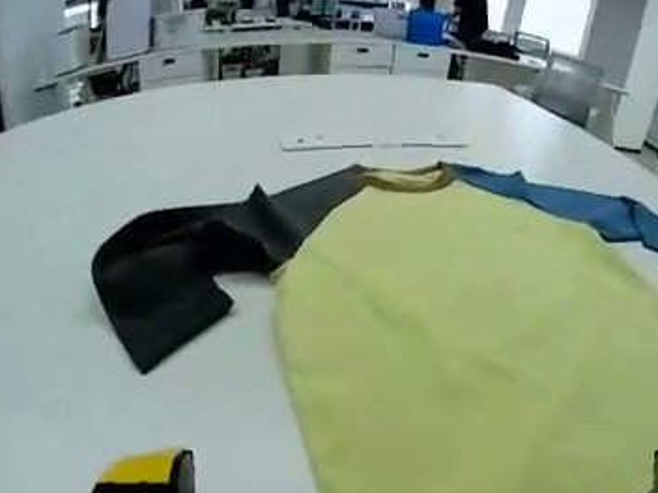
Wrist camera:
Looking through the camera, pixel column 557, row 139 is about 70.7 cm away.
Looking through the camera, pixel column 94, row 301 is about 29.1 cm away.
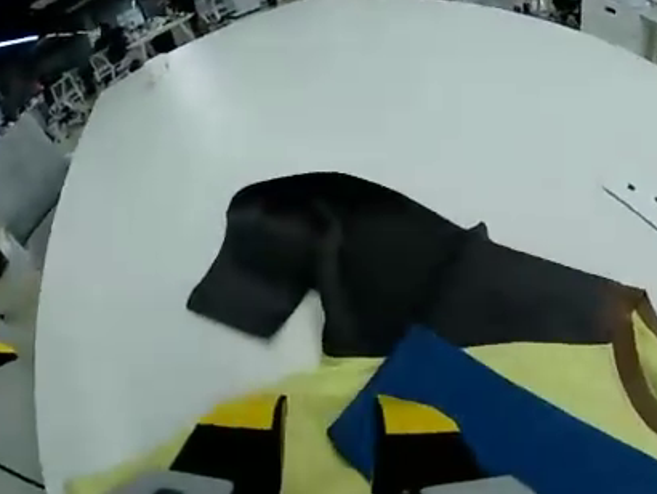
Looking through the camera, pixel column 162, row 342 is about 23.6 cm away.
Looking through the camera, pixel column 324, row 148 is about 35.6 cm away.
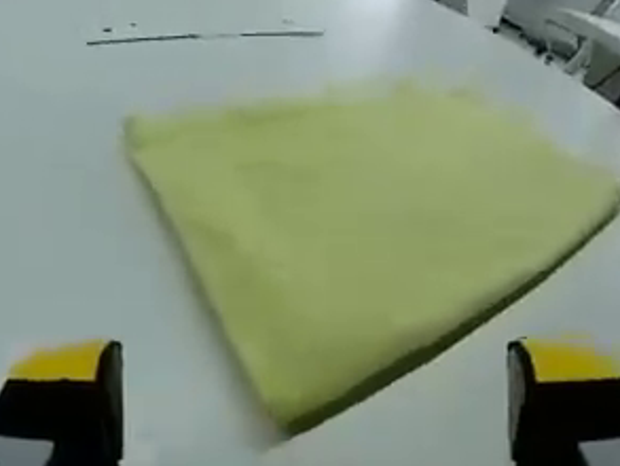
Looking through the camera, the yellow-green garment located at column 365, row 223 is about 26.7 cm away.
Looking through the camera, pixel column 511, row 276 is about 25.8 cm away.
